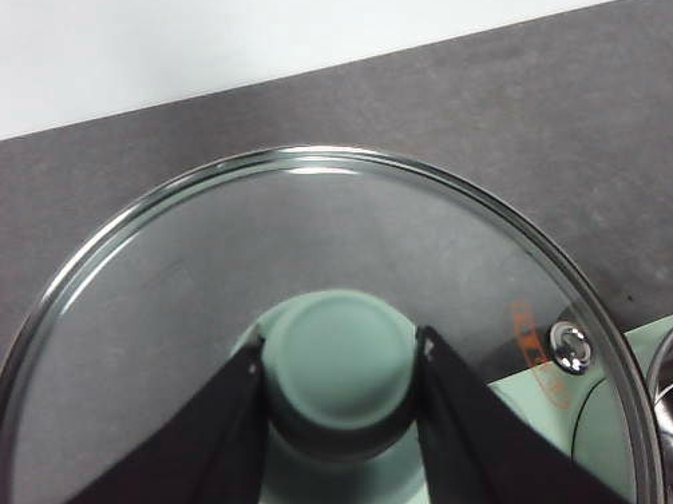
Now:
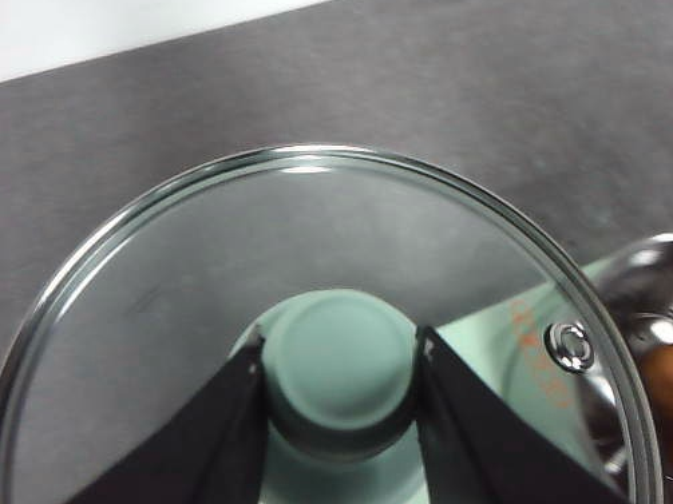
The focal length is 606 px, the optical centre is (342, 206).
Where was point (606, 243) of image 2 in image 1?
[664, 300]
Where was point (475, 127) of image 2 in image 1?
[533, 179]
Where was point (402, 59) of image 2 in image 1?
[461, 111]
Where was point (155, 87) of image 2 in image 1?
[228, 130]
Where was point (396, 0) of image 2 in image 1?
[455, 54]
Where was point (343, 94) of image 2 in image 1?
[404, 142]
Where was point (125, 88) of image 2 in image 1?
[199, 130]
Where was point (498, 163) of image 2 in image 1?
[555, 215]
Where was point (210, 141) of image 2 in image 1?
hidden
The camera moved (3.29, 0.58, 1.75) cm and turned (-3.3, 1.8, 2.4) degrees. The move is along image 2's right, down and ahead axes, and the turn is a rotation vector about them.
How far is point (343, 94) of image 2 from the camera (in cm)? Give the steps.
Match in image 1: (404, 142)
Lens distortion: small
With the camera's turn undone = (404, 142) rotated by (3.3, -1.8, -2.4) degrees = (382, 105)
Parallax in x = 382 − 343 = 39 px
Pixels from centre = 382 − 342 = 40 px
Depth = (focal length × move right − pixels from centre × move ahead) ÷ parallax = (606 × 3.29 − 40 × 1.75) ÷ 39 = (1993.74 − 70) ÷ 39 = 1923.74 ÷ 39 = 49.3 cm
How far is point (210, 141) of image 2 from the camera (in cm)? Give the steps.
Match in image 1: hidden, so can't triangulate
Depth by eye ≈ 46.4 cm
